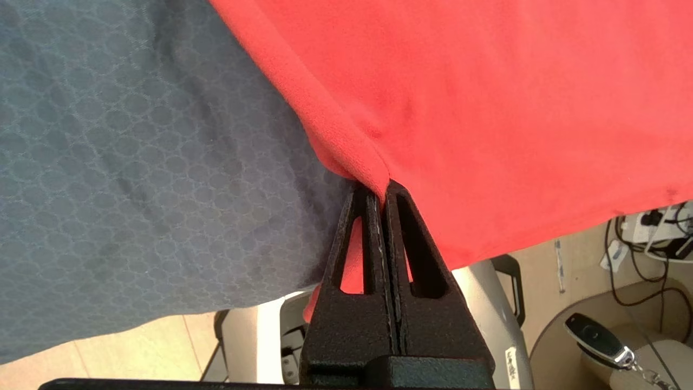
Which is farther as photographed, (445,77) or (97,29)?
(445,77)

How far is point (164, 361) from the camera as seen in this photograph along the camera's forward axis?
28.10 inches

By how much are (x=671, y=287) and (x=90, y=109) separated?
141.3 centimetres

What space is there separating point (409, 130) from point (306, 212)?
5.5cm

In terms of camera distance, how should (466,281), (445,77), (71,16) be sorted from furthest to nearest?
(466,281), (445,77), (71,16)

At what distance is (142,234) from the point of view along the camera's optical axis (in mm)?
132

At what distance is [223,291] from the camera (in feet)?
0.529

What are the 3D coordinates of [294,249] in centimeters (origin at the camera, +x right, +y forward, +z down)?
(-2.3, 15.7, 2.2)

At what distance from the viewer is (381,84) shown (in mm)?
136

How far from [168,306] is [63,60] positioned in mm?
106

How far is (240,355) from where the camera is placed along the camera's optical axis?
20.43 inches

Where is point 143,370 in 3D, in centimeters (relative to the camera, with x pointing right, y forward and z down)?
(-41.3, 70.6, 34.6)

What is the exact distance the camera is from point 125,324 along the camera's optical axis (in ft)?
0.533

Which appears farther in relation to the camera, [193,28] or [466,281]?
[466,281]

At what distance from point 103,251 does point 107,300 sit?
0.096ft

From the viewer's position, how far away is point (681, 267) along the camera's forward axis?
101.5cm

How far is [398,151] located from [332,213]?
3.9 centimetres

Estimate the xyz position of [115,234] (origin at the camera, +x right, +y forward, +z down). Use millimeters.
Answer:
(-85, 128, 13)

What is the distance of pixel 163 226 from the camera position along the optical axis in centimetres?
13.3

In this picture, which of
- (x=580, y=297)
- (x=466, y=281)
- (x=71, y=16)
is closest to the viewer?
(x=71, y=16)

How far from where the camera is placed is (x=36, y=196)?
115 millimetres

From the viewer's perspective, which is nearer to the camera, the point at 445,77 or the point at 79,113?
the point at 79,113

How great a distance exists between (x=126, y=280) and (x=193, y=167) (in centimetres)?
5.7
